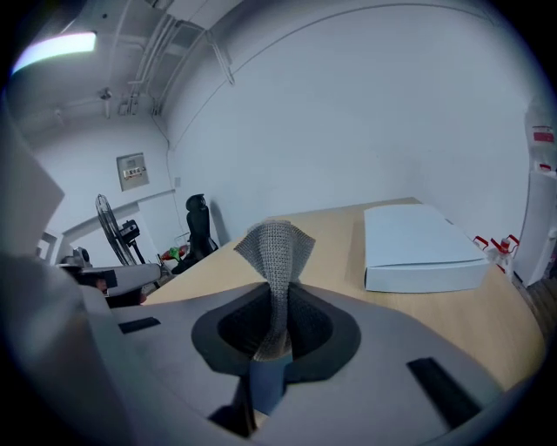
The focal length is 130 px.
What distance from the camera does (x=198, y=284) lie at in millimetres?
382

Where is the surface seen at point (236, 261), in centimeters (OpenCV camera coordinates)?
(-16.3, 16.4, 47.6)

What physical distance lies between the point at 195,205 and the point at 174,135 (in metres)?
1.395

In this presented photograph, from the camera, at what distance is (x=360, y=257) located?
29.7 cm

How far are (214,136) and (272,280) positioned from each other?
150.5cm

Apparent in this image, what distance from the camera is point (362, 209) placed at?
1.951ft

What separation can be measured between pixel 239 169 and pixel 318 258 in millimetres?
1035

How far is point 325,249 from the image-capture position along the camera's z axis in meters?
0.386

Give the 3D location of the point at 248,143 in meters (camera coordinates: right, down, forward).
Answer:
(-0.247, -0.606, 0.969)

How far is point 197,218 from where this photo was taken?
1272 millimetres

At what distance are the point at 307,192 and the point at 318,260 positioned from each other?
596 mm

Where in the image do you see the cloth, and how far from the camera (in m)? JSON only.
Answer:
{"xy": [274, 253], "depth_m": 0.099}

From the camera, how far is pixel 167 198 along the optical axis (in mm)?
1771

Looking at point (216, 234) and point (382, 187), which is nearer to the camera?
point (382, 187)

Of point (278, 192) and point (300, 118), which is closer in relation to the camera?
point (300, 118)

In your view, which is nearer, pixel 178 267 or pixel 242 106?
pixel 242 106

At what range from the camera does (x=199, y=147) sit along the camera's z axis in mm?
1309

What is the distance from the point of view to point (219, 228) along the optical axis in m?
1.612
